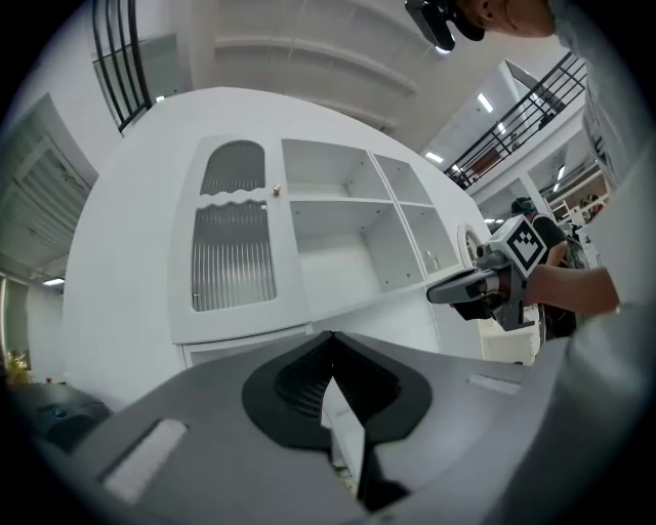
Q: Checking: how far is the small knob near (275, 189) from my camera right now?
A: 35.8 centimetres
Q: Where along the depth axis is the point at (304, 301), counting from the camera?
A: 32.0 centimetres
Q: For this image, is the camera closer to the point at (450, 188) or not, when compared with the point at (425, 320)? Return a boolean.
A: false
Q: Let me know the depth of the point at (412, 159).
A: 129.7 centimetres
